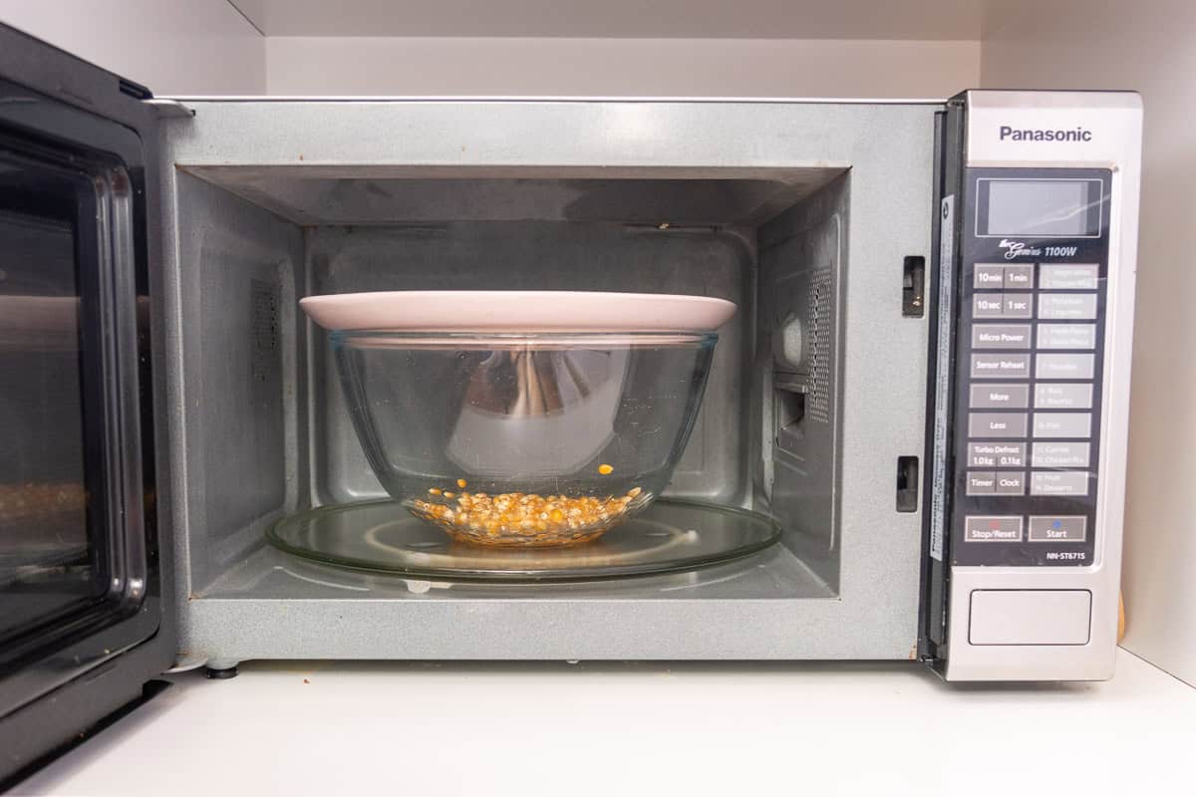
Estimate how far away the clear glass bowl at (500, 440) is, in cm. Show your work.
Endpoints: (337, 365), (712, 365)
Physical size ~ 30.1 cm
Size in the image = 712 - 337 = 375 px
Focal length ~ 790 px
Distance from the camera = focal length * physical size / size in the image = 790 * 30.1 / 375 = 63.4 cm
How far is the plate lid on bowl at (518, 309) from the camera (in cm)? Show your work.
Endpoints: (306, 312), (736, 312)
Physical size ~ 29.7 cm
Size in the image = 736 - 306 = 430 px
Distance from the camera = focal length * physical size / size in the image = 790 * 29.7 / 430 = 54.6 cm
